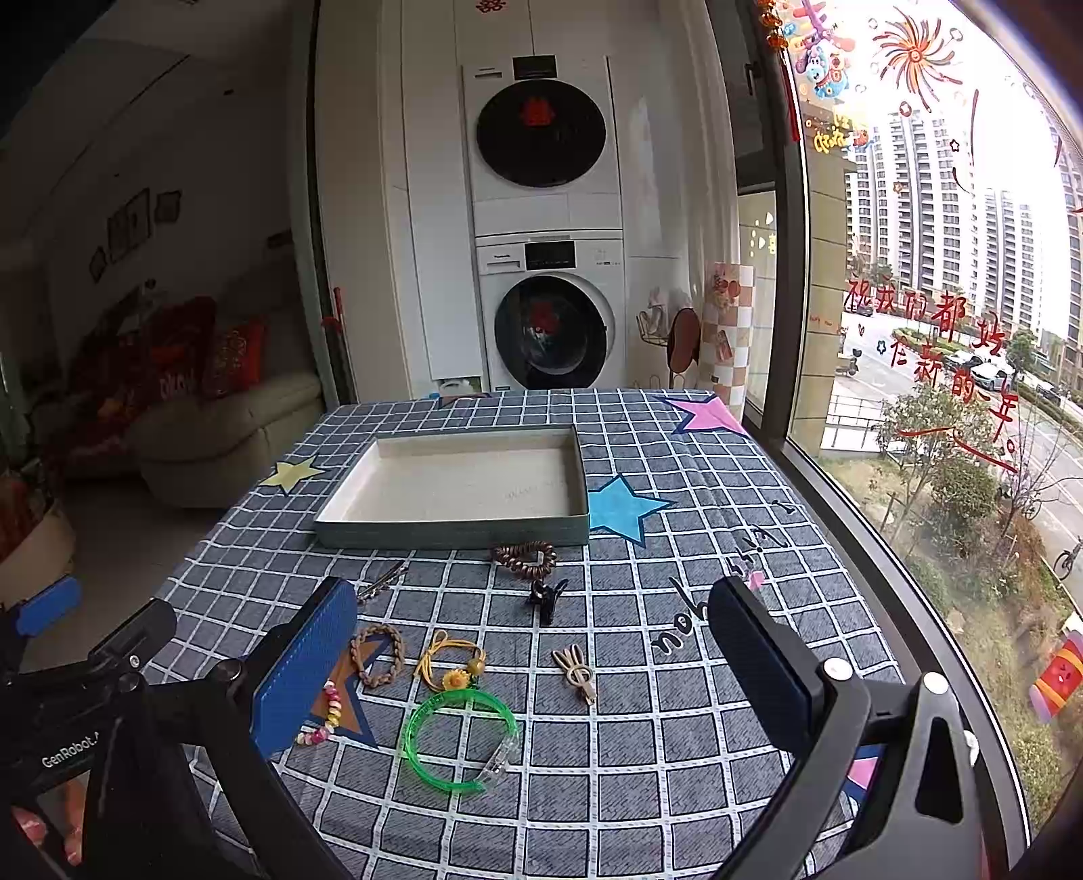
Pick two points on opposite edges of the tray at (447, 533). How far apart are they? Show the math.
Real size ≈ 30.5 cm
Edges: (332, 493), (585, 484)
Size in pixels = √((585 - 332)² + (493 - 484)²) = 253 px
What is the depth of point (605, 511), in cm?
44.4
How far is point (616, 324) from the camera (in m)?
1.617
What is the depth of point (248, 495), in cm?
51.9
